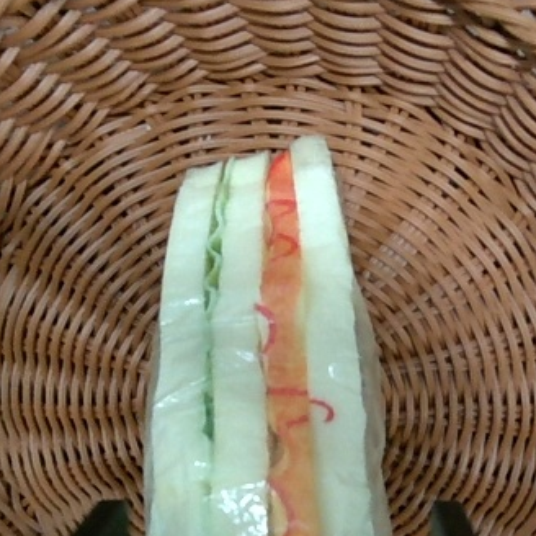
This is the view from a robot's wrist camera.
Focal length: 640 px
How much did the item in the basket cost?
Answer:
I can't tell from the photo.
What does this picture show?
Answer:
A wrapped sandwich with green and orange-red fillings sits in a brown woven basket.
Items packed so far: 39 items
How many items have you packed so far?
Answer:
39 items.
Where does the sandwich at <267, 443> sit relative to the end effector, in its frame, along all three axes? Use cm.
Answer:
0.2 centimeters to the left, 2.9 centimeters up, 2.2 centimeters back.
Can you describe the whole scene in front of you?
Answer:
I'm looking down into a brown wicker basket whose woven strands fill the background. In it is a sandwich in shiny clear wrapping, with pale bread, a frilly green layer and an orange layer with red strands. Two dark tips, likely my gripper's, show at the bottom edge.
